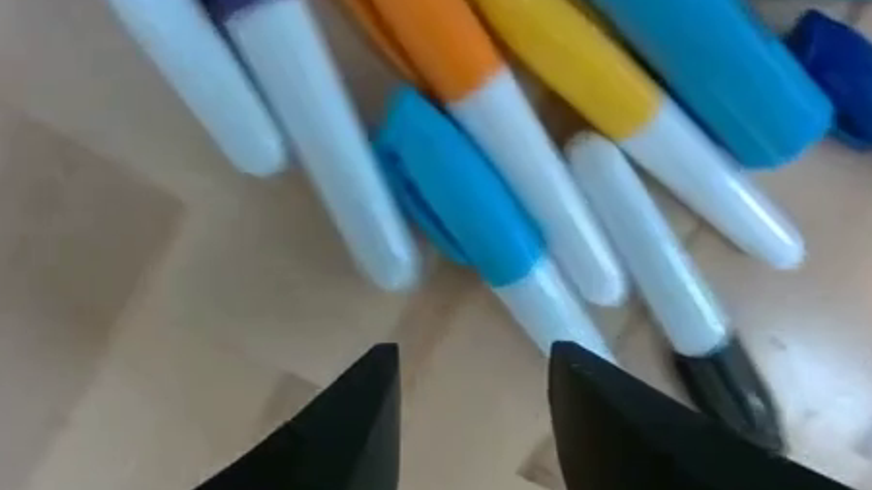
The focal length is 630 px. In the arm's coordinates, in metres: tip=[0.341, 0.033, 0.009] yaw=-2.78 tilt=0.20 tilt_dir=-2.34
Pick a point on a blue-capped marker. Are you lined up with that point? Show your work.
Blue-capped marker: at (460, 215)
Spot straight below the gripper: (465, 342)
Offset right in the picture ≈ -0.004 m
Offset up in the picture ≈ 0.027 m
Picture right, in the arm's axes = (cos(yaw), sin(yaw)) = (cos(-2.78), sin(-2.78)) = (-0.935, -0.354)
Picture up, in the arm's axes = (-sin(yaw), cos(yaw)) = (0.354, -0.935)
Move = offset right * picture right + offset up * picture up = -0.004 * (-0.935, -0.354) + 0.027 * (0.354, -0.935) = (0.013, -0.024) m
Target = tip + move = (0.341, 0.033) + (0.013, -0.024) = (0.354, 0.009) m
Distance to move = sqrt(0.013^2 + (-0.024)^2) = 0.027 m
Lined up (within 0.02 m)? 0.027 >= 0.02, so no
